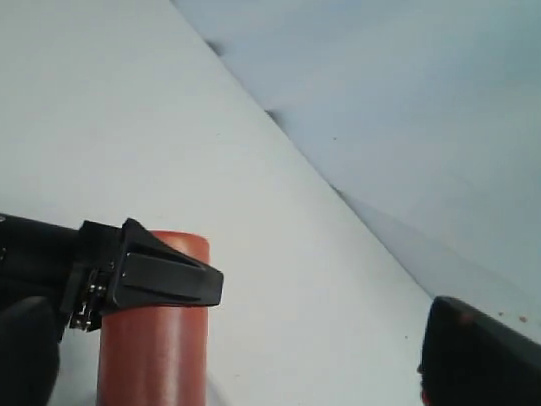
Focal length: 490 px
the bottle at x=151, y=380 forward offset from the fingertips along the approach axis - 143 mm.
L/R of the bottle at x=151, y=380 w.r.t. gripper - Left.
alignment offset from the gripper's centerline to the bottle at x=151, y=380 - 48 mm to the left, 119 mm down.
